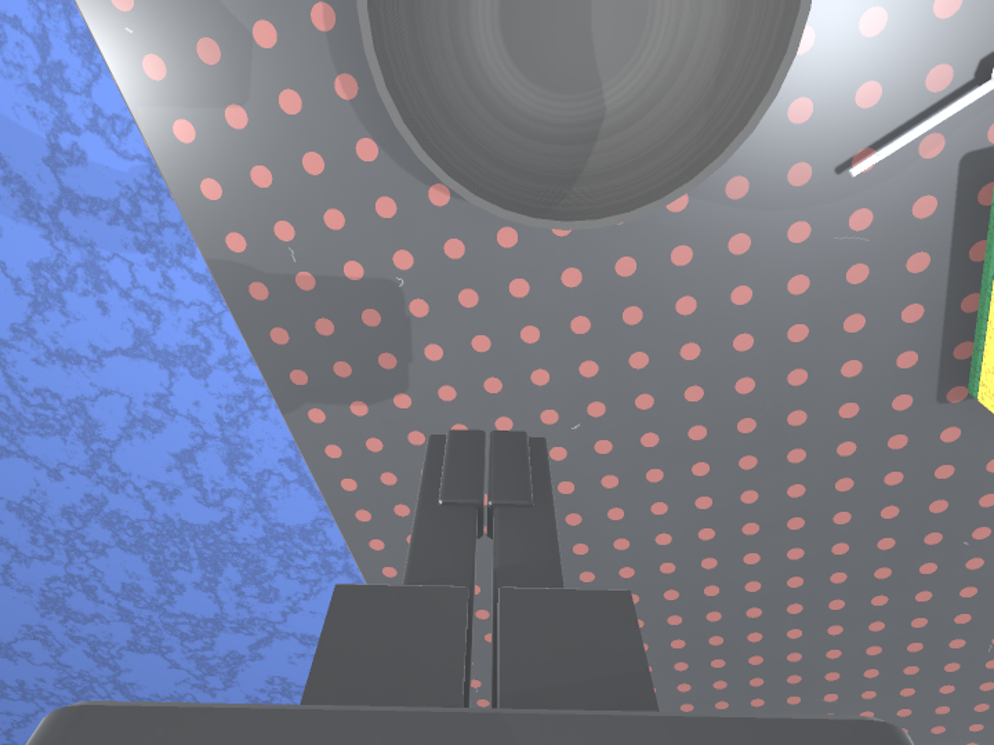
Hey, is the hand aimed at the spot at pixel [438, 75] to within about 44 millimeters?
nope
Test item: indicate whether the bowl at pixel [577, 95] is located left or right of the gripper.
Relative to the gripper, the bowl is on the right.
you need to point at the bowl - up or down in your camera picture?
In my own camera frame, to point at the bowl I have to go up.
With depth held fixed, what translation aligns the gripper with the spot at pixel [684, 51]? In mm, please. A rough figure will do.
In the wrist camera view, aligning the jaws with the spot at pixel [684, 51] takes a move of 68 millimeters right and 89 millimeters up.
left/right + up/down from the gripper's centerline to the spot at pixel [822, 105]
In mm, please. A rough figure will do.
Lining up the fingers on the spot at pixel [822, 105] means moving them 124 millimeters right and 72 millimeters up.
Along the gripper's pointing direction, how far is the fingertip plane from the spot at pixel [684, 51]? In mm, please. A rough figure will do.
To be level with the spot at pixel [684, 51], the gripper must still advance 109 millimeters.
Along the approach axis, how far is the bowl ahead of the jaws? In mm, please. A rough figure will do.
Moving straight along its axis, the tool tip reaches the level of the bowl after 118 millimeters.
